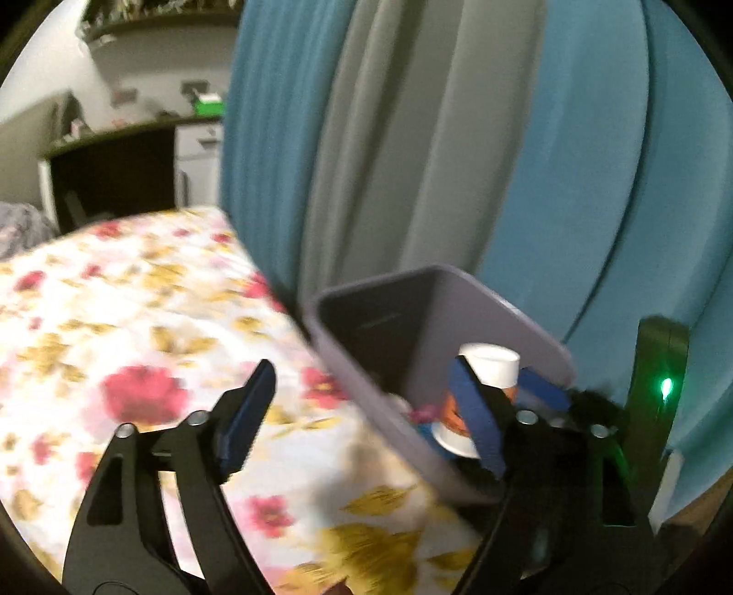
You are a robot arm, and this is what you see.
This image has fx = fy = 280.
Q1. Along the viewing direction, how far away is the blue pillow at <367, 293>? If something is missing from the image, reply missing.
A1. missing

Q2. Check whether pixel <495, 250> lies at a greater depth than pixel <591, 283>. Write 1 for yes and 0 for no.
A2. 1

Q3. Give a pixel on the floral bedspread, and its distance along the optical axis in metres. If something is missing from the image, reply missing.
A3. <137, 320>, 0.218 m

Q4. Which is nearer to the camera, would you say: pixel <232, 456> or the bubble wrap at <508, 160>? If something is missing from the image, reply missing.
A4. missing

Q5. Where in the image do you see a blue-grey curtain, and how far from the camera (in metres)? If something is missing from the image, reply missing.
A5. <526, 151>, 0.274 m

